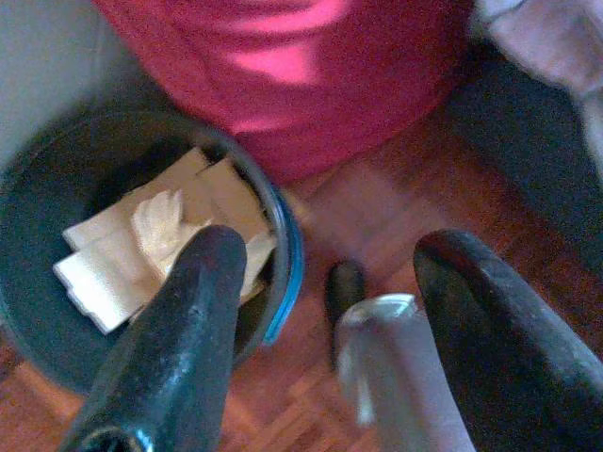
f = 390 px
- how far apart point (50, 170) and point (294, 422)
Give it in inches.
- From point (50, 170) to point (294, 422) it is 21.0 inches.
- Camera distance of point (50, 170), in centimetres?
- The range from the camera to point (50, 170) is 41.3 centimetres.
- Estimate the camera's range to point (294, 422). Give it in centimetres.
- From where the picture was taken, point (294, 422) is about 65.3 centimetres away.
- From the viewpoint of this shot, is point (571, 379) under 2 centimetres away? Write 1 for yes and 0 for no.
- 0
